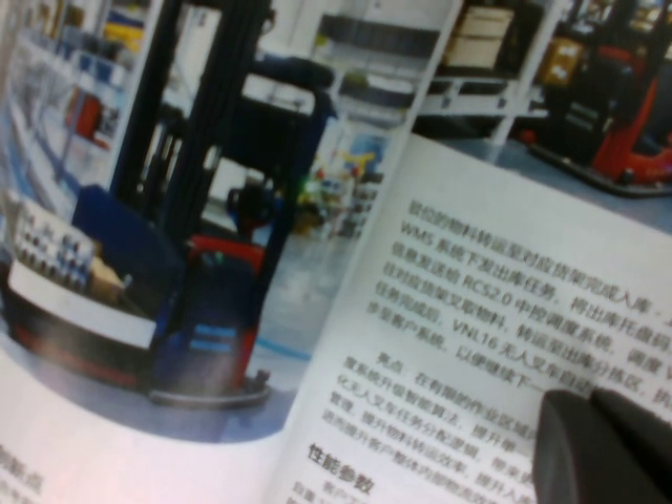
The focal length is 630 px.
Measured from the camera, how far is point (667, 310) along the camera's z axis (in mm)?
110

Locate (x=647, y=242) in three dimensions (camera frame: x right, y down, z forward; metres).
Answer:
(0.053, -0.004, 0.108)

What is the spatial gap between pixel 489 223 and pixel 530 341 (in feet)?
0.075

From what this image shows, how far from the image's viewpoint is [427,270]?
119mm

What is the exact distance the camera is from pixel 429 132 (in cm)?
11.7

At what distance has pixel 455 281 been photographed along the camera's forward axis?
118mm

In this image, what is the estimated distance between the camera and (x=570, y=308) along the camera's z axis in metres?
0.113

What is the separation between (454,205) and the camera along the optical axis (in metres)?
0.116

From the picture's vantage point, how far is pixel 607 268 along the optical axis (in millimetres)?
111

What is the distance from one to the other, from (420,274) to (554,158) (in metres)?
0.031

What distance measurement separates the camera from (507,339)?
0.383 ft

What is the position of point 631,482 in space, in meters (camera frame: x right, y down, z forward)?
(0.039, 0.028, 0.084)

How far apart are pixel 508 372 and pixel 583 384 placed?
0.042 feet

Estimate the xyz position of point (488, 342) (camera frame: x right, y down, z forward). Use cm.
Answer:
(2.8, 1.4, 11.7)

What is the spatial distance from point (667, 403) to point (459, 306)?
39 mm

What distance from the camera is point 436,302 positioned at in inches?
4.70
